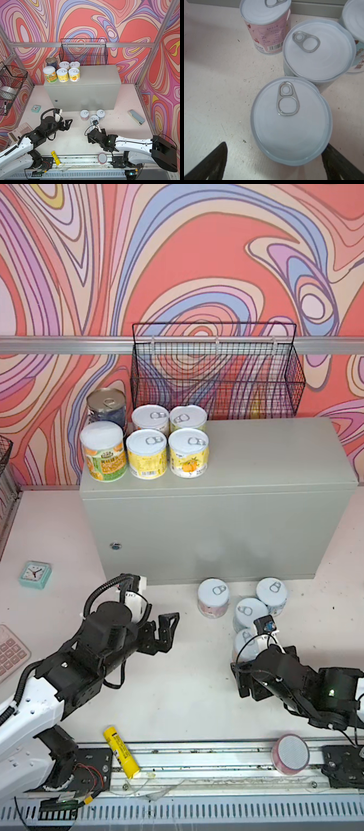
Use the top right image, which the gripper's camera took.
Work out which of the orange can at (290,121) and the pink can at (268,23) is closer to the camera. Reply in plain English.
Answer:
The orange can is closer.
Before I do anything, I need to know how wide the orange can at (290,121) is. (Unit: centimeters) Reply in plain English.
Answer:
7.4 cm wide.
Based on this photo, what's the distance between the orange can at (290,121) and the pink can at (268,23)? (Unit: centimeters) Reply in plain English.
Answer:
About 11.6 cm, straight-line.
